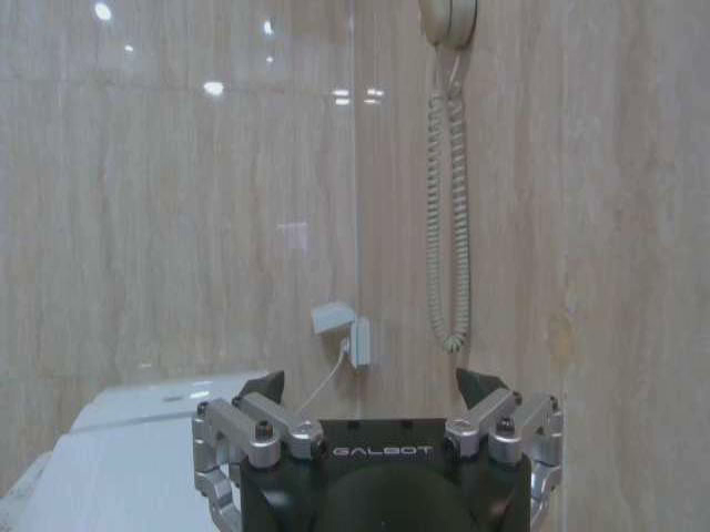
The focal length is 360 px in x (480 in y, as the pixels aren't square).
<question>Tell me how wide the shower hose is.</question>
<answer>1.8 inches</answer>
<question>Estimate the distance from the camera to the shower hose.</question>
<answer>17.5 inches</answer>
